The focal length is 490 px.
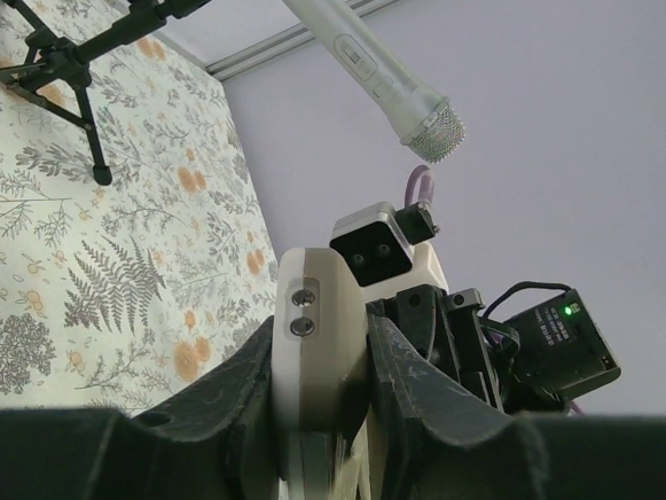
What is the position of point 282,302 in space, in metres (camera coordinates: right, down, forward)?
(-0.011, 0.012, 0.112)

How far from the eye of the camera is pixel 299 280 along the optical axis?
11.5 cm

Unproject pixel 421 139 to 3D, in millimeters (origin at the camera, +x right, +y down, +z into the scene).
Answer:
(69, -86, 385)

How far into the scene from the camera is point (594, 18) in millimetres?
798

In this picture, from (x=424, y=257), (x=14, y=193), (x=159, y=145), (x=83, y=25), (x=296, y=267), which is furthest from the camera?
(x=159, y=145)

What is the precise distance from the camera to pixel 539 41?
32.31 inches

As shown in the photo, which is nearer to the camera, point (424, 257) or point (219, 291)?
point (424, 257)

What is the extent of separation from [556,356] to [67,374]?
0.36 meters

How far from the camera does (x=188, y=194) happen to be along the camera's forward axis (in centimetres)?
67.9

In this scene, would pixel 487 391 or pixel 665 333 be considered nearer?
pixel 487 391

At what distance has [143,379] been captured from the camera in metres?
0.47

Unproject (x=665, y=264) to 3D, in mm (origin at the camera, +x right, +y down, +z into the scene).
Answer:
(527, 23, 768)

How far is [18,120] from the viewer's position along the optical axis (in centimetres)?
43.3

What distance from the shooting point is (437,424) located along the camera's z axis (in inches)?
2.77

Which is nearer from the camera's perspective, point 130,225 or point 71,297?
point 71,297

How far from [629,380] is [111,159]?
2.694ft

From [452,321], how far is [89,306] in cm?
32.4

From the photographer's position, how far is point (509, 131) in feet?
2.73

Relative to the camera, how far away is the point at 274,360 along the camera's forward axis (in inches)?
3.99

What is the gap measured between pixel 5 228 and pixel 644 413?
0.90 m

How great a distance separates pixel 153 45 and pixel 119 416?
794mm

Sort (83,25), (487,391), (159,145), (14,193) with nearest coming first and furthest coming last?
(487,391), (14,193), (83,25), (159,145)

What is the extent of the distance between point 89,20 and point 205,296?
357 millimetres
